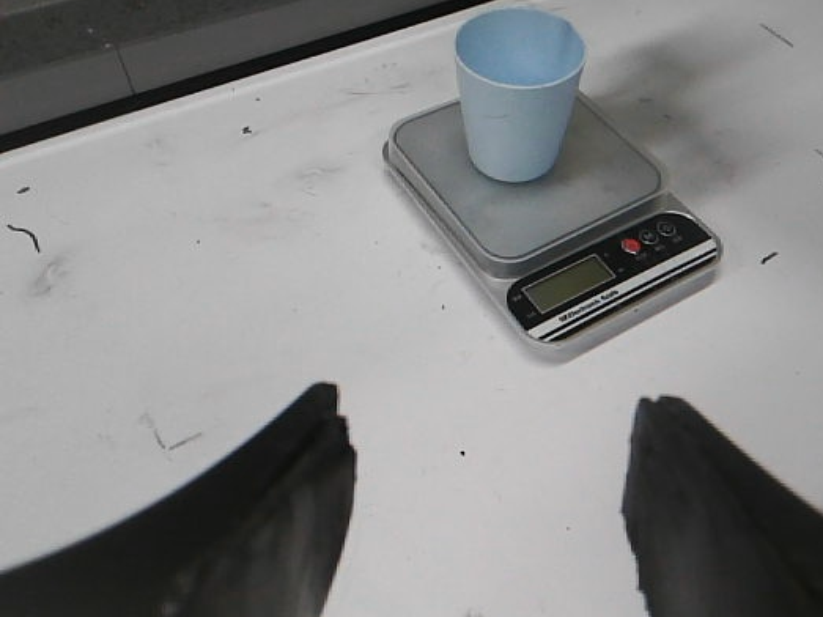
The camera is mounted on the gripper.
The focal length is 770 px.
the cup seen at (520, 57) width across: 6.4cm
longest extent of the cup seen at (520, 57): 10.1cm
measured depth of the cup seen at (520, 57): 46.6cm
